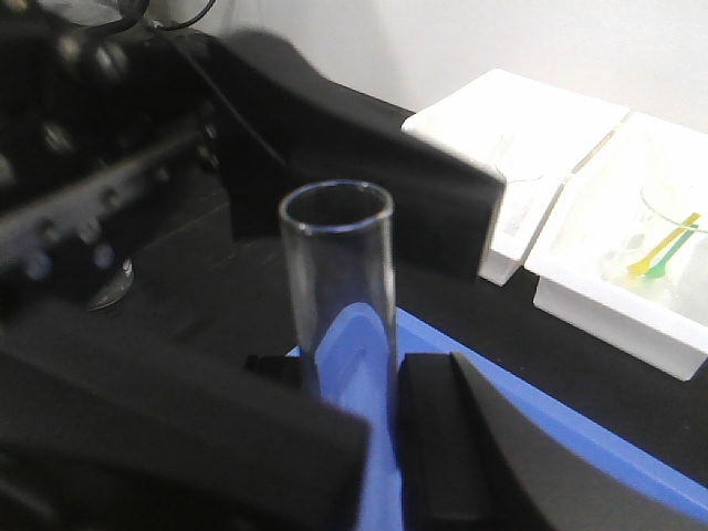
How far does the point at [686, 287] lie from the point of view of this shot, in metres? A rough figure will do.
The depth is 0.47 metres.
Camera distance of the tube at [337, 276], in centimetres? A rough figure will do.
10 centimetres or so.
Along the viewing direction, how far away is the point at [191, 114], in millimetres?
That's 122 millimetres.
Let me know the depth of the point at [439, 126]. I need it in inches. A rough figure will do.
The point at [439, 126] sits about 22 inches away.
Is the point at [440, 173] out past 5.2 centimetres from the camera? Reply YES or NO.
YES
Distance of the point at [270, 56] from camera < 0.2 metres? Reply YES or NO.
YES
